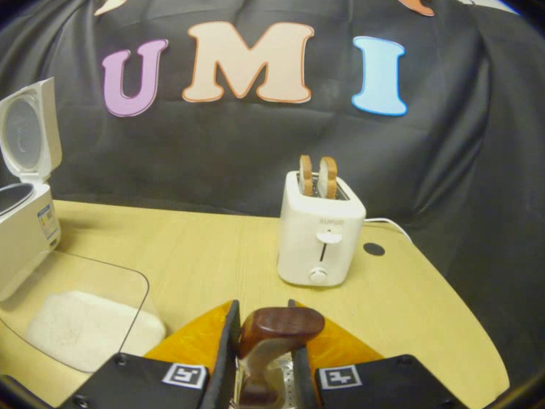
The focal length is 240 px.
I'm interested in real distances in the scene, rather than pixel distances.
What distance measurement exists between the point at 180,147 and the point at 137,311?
1.743 feet

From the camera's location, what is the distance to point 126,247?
1.359 ft

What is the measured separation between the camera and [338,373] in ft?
0.196

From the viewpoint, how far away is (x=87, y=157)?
61.7 centimetres

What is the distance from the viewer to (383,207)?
641 millimetres

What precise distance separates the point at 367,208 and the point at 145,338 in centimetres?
64.8

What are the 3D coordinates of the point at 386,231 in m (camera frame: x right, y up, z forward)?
(0.309, -0.082, 0.567)

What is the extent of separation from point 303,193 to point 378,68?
1.732 ft

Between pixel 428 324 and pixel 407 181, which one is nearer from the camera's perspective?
pixel 428 324

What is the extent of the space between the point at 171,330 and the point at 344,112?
676mm

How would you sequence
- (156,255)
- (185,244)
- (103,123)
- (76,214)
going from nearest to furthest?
1. (156,255)
2. (185,244)
3. (76,214)
4. (103,123)

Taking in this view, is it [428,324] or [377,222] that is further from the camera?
[377,222]

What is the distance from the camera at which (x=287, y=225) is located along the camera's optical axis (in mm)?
339

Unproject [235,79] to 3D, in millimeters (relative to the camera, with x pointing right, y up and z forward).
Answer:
(-101, 394, 550)

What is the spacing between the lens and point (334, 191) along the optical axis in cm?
38.3

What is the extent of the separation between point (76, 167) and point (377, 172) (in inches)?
40.18

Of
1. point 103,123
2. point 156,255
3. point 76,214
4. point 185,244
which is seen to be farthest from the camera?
point 103,123

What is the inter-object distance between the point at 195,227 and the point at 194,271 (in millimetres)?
175

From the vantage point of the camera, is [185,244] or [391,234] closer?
[185,244]

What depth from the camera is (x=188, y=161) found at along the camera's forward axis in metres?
0.648

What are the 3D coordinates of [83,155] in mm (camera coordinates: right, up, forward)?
(-677, 208, 604)

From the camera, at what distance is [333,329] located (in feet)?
0.336

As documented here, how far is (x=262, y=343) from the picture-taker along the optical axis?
0.281ft
